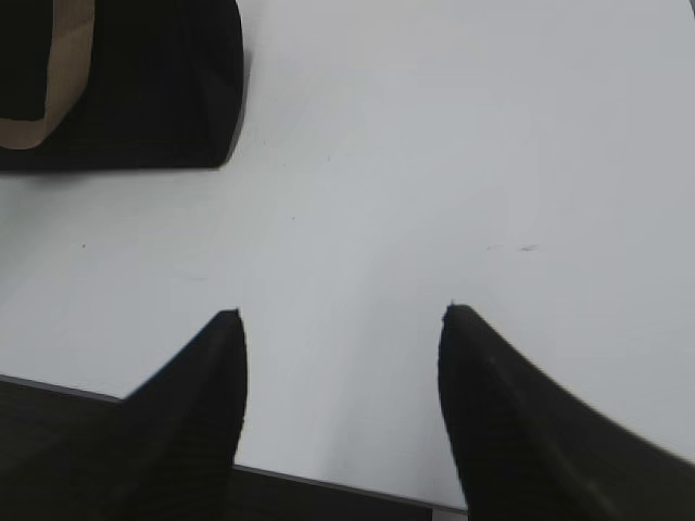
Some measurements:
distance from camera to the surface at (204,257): 38.0 cm
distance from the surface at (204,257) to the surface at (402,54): 27.0 cm
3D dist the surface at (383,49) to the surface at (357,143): 12.4 cm
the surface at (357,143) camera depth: 44.0 cm
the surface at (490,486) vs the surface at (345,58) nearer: the surface at (490,486)
